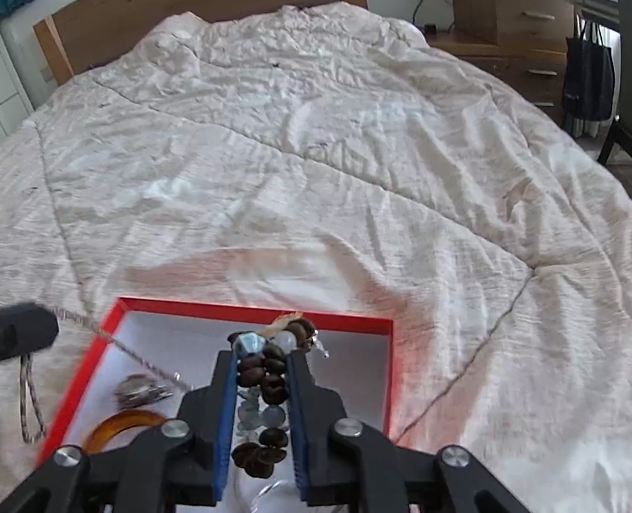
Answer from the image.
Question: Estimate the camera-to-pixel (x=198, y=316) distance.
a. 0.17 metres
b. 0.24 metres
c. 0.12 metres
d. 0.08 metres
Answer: b

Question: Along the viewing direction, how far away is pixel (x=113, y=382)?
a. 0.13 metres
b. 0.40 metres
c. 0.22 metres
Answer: c

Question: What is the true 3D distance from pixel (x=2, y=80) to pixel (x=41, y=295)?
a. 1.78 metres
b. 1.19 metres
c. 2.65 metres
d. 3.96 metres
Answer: a

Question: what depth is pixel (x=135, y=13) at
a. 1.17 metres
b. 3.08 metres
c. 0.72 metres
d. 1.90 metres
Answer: a

